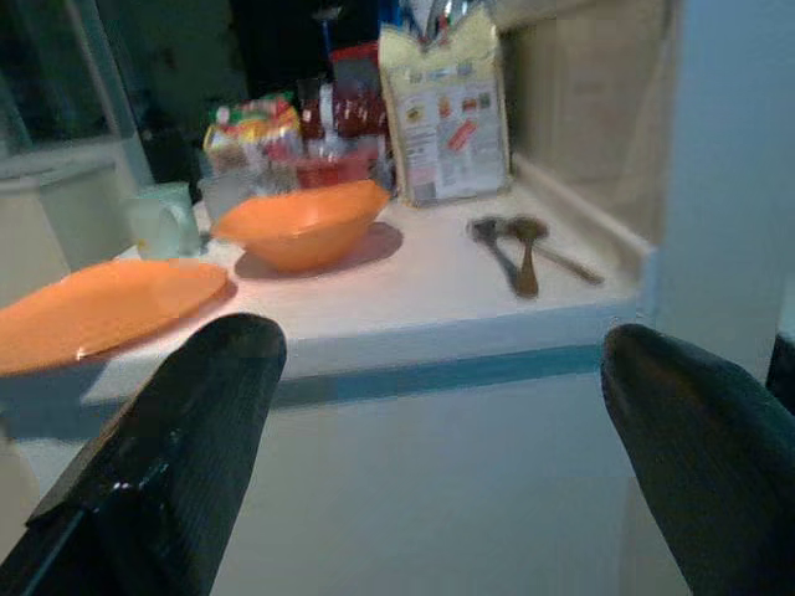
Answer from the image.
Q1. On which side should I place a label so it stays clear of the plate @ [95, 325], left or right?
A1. right

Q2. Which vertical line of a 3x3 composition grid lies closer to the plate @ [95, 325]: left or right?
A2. left

